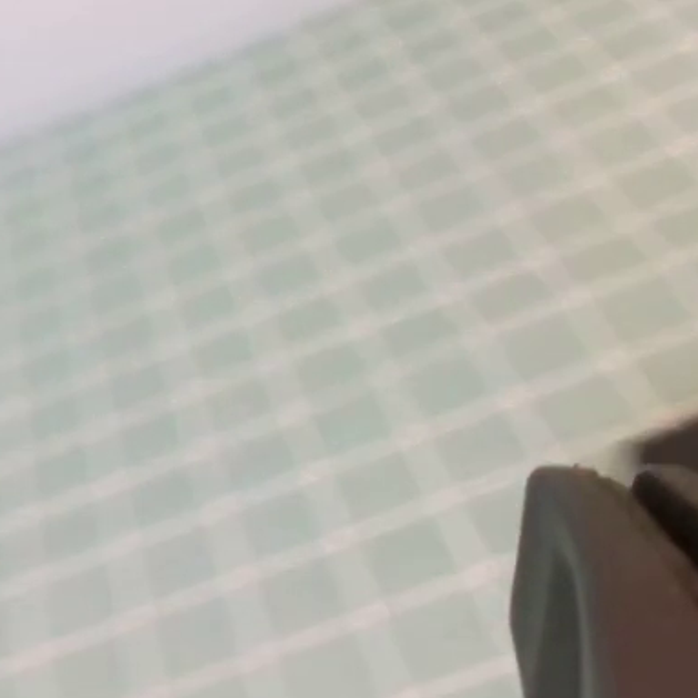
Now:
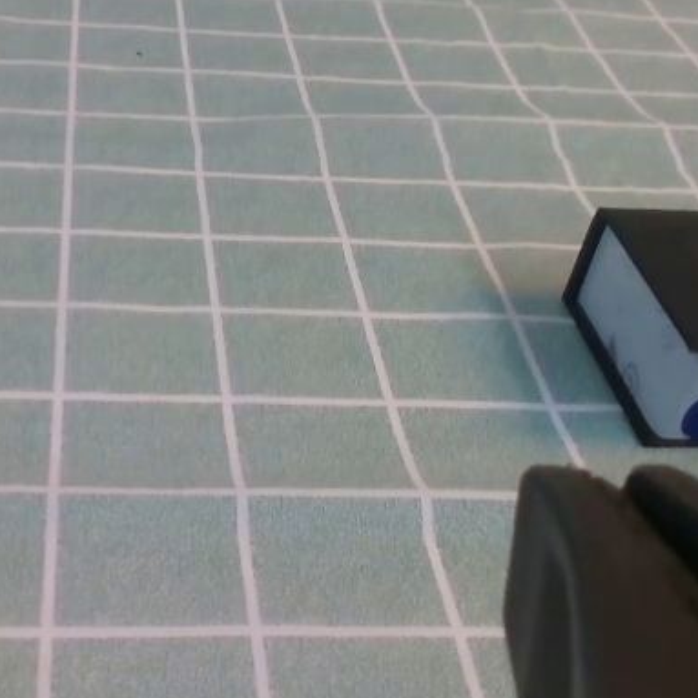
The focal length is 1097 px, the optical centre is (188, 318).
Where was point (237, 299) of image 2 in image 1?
[393, 597]
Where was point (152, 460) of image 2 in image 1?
out of view
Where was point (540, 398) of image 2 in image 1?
hidden
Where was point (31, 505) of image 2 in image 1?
out of view
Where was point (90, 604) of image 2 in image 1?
out of view
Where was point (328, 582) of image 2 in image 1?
out of view
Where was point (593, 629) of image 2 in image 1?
on the gripper
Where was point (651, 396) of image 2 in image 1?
out of view
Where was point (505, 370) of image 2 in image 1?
hidden
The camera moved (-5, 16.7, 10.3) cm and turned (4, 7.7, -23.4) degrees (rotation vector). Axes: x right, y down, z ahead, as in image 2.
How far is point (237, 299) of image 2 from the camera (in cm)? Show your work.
Same point in image 1: (393, 597)
Lens distortion: small
With the camera's turn undone = (393, 597) rotated by (-4, -7.7, 23.4) degrees = (106, 705)
Disparity in y = 705 - 299 = 406 px
Pixels from centre = 705 - 318 = 387 px
Depth = (focal length · move down - pixels from centre · move ahead) / disparity = (1097 · 16.7 - 387 · 10.3) / 406 = (18319.9 - 3986.1) / 406 = 14333.8 / 406 = 35.3 cm
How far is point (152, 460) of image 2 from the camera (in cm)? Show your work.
Same point in image 1: out of view, so can't triangulate
Estimated depth ≈ 29.8 cm
